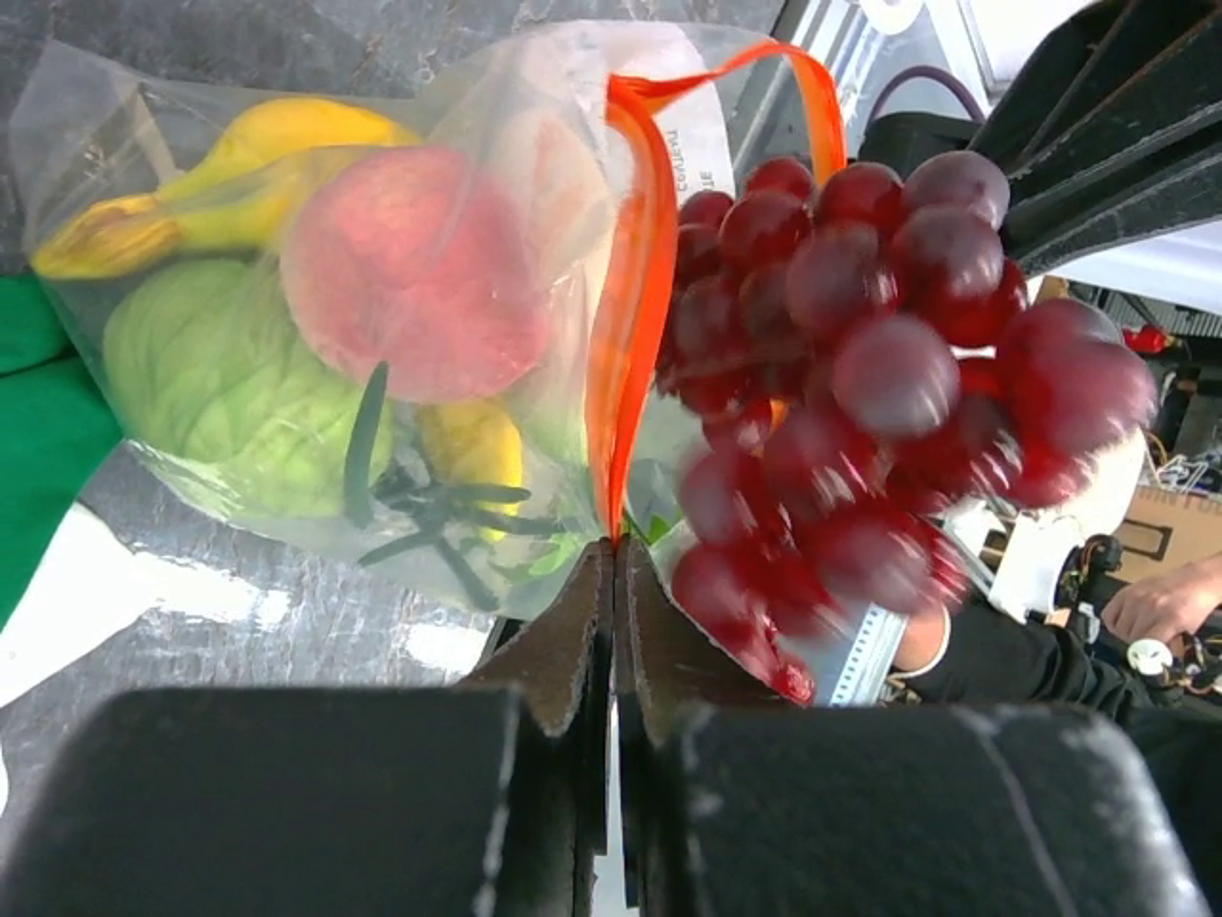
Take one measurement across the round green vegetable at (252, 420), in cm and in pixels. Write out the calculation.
Physical span ≈ 9.1 cm
Edges: (147, 279), (321, 514)
Span in pixels = √((321 − 147)² + (514 − 279)²) = 292 px
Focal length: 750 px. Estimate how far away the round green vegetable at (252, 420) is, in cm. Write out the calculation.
Depth = focal length × physical span ÷ span in pixels = 750 × 9.1 ÷ 292 = 23.4 cm
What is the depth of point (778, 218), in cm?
16.2
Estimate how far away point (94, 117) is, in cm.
26.2
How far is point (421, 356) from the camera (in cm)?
19.7
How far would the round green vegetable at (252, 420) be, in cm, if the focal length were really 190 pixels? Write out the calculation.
Depth = focal length × physical span ÷ span in pixels = 190 × 9.1 ÷ 292 = 5.9 cm
